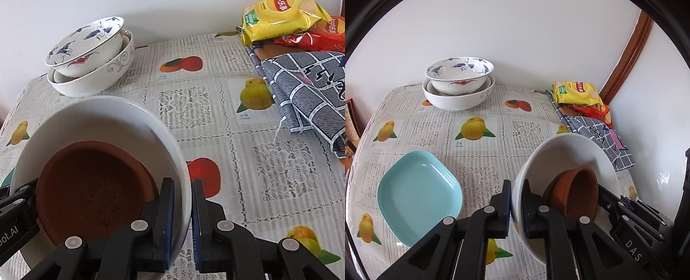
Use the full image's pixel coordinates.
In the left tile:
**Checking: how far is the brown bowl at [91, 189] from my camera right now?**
roughly 0.122 metres

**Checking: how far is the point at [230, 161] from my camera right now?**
roughly 0.258 metres

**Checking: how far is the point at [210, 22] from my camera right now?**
roughly 0.446 metres

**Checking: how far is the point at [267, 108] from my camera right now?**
roughly 0.294 metres

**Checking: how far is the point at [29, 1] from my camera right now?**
roughly 0.361 metres

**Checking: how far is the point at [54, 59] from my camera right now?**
roughly 0.376 metres

